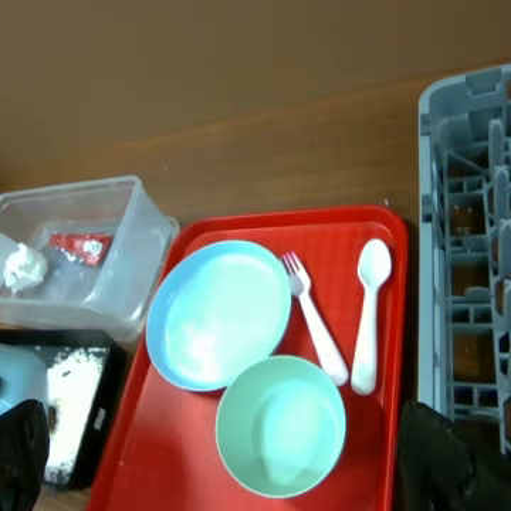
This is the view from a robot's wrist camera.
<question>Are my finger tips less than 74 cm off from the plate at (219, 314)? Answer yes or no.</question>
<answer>Yes</answer>
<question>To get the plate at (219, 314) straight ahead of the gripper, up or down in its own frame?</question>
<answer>Down</answer>
